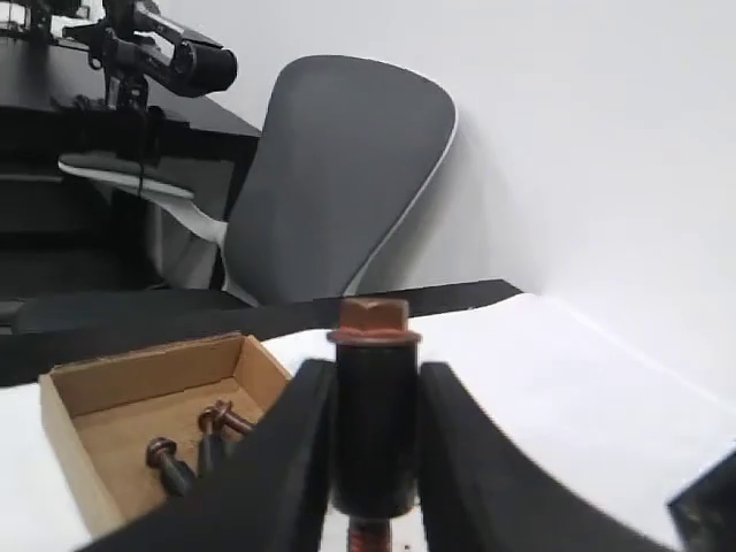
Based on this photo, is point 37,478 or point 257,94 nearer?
point 37,478

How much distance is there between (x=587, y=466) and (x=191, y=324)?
379 millimetres

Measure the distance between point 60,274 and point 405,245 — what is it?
1.422 m

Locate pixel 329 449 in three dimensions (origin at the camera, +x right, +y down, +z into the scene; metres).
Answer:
(-0.008, 0.038, 0.109)

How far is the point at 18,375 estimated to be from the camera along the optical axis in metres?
0.424

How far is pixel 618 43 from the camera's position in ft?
2.436

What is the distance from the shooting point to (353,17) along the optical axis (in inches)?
44.70

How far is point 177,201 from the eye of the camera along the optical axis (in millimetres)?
1227

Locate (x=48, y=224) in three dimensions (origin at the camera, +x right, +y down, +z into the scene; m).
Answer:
(-1.153, -0.096, 2.065)

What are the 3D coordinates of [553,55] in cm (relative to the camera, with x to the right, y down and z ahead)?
(26.2, -27.8, 81.3)

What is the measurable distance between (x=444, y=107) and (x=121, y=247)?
65.47 inches

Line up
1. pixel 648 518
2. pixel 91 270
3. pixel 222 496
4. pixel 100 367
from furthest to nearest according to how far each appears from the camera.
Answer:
1. pixel 91 270
2. pixel 648 518
3. pixel 100 367
4. pixel 222 496

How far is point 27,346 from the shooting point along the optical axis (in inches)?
17.99

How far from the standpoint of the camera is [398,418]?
4.23 inches

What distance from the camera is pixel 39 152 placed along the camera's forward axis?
110.3cm

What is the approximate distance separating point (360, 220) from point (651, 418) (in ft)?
1.706

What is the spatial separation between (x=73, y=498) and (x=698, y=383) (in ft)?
2.210

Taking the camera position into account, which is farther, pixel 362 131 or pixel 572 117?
pixel 362 131

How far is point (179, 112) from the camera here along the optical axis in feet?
4.518

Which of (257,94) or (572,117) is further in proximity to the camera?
(257,94)

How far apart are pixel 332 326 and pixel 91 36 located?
948 millimetres

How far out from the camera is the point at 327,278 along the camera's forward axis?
3.211ft

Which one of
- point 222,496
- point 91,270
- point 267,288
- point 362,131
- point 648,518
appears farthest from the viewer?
point 91,270
